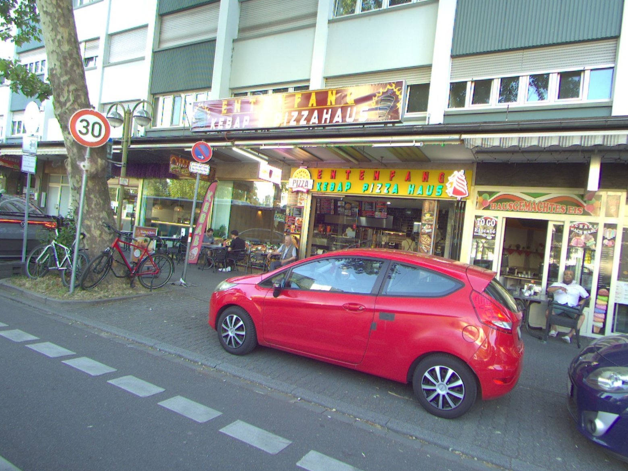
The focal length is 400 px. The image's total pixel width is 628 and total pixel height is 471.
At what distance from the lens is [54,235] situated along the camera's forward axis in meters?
7.57

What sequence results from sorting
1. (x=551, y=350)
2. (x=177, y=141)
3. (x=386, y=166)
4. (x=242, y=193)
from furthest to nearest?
(x=242, y=193) → (x=177, y=141) → (x=386, y=166) → (x=551, y=350)

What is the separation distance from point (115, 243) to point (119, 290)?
86 centimetres

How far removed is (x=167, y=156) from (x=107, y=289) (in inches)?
280

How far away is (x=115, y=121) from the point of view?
10.7 m

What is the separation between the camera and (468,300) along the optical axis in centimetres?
379

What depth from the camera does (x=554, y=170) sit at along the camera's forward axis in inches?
327

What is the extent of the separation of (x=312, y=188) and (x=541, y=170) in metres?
5.55

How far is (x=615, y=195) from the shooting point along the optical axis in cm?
777

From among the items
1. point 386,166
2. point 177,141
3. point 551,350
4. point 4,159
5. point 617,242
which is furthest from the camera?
point 4,159

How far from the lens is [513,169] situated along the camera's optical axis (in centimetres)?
873

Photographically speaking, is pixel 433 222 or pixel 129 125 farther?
pixel 129 125

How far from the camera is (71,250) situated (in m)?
7.20

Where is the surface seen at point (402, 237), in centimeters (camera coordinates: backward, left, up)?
(-1562, -351, -7)

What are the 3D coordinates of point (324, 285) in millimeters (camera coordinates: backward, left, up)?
(-4652, -123, -568)

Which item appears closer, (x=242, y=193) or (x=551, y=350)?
(x=551, y=350)

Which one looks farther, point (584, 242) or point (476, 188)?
point (476, 188)

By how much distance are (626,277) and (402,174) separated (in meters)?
5.14

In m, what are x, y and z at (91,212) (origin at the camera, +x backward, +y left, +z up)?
(-7.10, 3.94, 0.38)

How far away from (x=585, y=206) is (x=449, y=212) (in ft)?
23.3

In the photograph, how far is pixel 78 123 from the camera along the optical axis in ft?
21.2

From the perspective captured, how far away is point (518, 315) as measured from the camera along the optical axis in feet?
12.5

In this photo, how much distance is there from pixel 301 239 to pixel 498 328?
316 inches
